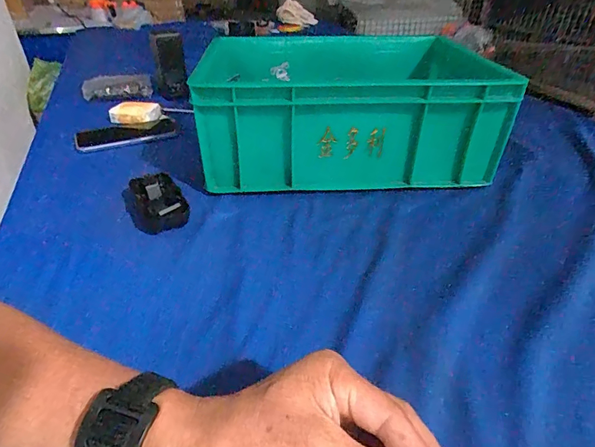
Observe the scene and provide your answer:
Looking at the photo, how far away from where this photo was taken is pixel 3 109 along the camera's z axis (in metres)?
1.178

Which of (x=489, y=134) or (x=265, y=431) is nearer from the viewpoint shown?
(x=265, y=431)

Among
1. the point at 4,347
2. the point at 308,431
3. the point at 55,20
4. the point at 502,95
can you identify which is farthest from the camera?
the point at 55,20

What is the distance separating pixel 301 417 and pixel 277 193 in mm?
366

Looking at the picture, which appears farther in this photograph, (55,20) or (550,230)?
(55,20)

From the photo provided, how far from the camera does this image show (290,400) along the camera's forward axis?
7.98 inches

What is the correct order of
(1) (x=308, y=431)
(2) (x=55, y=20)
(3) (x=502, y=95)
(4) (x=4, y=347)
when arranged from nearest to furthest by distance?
(1) (x=308, y=431)
(4) (x=4, y=347)
(3) (x=502, y=95)
(2) (x=55, y=20)

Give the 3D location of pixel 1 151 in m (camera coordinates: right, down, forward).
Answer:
(-0.832, -0.203, 1.110)

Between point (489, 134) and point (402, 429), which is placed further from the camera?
point (489, 134)

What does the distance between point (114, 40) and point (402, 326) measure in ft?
4.664

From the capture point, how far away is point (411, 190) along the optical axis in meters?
0.541

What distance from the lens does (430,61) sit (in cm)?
67.7

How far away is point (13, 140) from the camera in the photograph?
1167mm

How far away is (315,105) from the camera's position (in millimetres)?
462

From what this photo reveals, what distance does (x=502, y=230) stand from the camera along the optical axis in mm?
524

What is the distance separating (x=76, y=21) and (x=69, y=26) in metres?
0.043

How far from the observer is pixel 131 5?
1.687 metres

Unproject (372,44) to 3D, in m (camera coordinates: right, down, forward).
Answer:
(0.130, -0.312, 0.690)

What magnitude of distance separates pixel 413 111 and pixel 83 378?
1.386 feet

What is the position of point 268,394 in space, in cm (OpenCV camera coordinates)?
(-1.5, 9.0, 20.7)

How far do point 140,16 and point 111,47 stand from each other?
1.149ft

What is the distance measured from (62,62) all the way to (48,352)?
4.540ft

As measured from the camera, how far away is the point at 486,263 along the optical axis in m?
0.506
